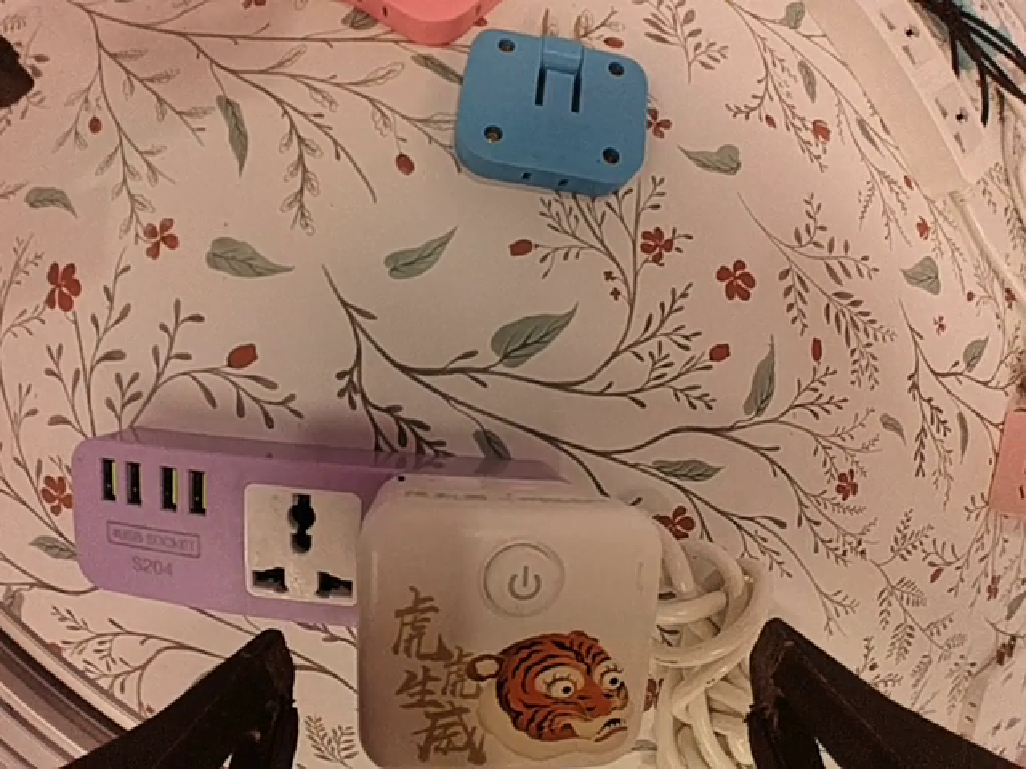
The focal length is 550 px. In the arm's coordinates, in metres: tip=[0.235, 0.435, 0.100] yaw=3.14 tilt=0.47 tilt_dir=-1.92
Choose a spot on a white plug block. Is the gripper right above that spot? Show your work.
White plug block: pixel (510, 641)
Where the gripper would land: (522, 663)
Gap right in the picture: about -0.003 m
Gap up in the picture: about 0.008 m
Picture right, in the arm's axes = (cos(yaw), sin(yaw)) = (cos(3.14), sin(3.14)) = (-1.000, 0.002)
Picture up, in the arm's axes = (-sin(yaw), cos(yaw)) = (-0.002, -1.000)
Move = gap right * picture right + gap up * picture up = -0.003 * (-1.000, 0.002) + 0.008 * (-0.002, -1.000) = (0.003, -0.008) m
New position = tip + move = (0.235, 0.435) + (0.003, -0.008) = (0.238, 0.427) m
Length of the move = sqrt(0.003^2 + (-0.008)^2) = 0.009 m
Lined up (within 0.02 m)? 0.009 < 0.02, so yes
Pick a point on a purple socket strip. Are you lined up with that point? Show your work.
Purple socket strip: pixel (209, 529)
Where the gripper would land: (522, 663)
Gap right in the picture: about -0.080 m
Gap up in the picture: about 0.013 m
Picture right, in the arm's axes = (cos(yaw), sin(yaw)) = (cos(3.14), sin(3.14)) = (-1.000, 0.002)
Picture up, in the arm's axes = (-sin(yaw), cos(yaw)) = (-0.002, -1.000)
Move = gap right * picture right + gap up * picture up = -0.080 * (-1.000, 0.002) + 0.013 * (-0.002, -1.000) = (0.080, -0.013) m
New position = tip + move = (0.235, 0.435) + (0.080, -0.013) = (0.315, 0.422) m
Length of the move = sqrt(0.080^2 + (-0.013)^2) = 0.081 m
Lined up (within 0.02 m)? 0.081 >= 0.02, so no
